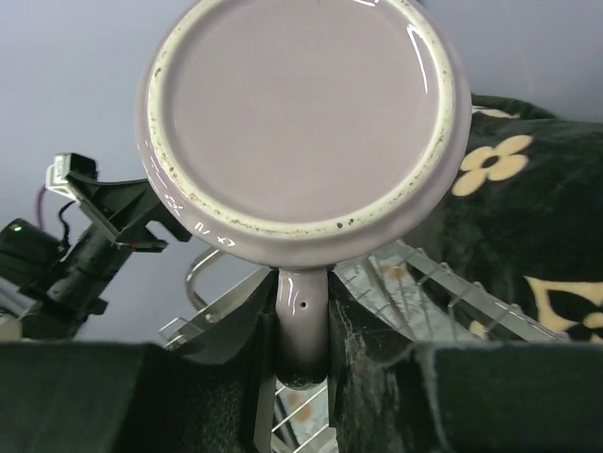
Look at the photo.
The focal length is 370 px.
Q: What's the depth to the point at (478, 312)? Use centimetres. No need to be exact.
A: 53
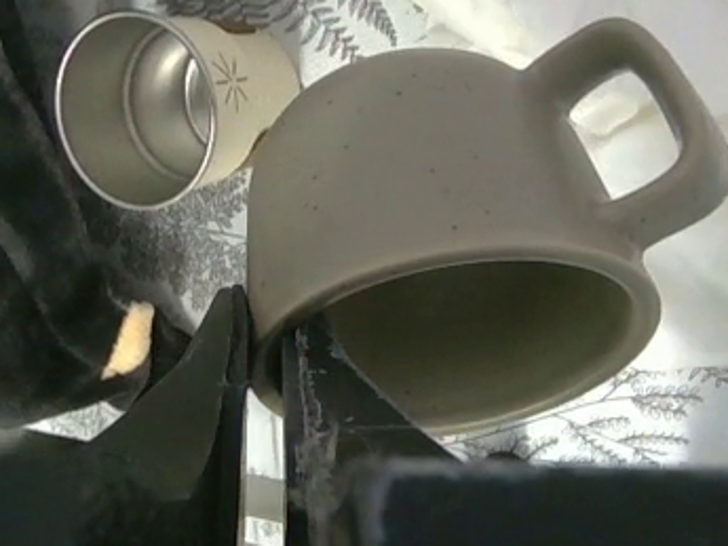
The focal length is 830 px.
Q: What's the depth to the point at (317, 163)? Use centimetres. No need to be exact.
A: 13
